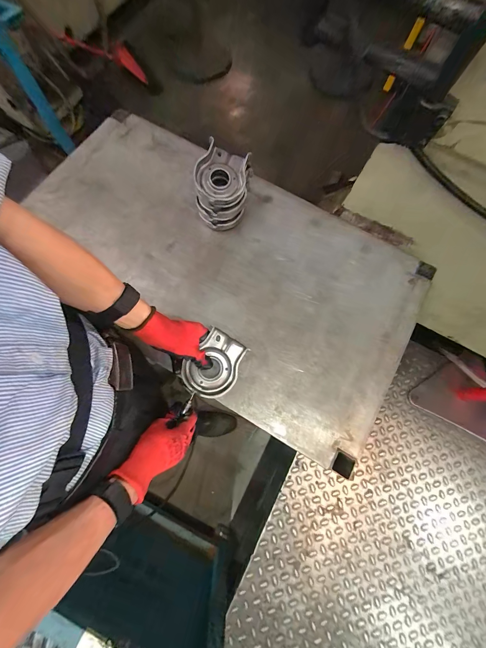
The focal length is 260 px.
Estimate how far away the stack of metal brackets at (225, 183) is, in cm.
58.6
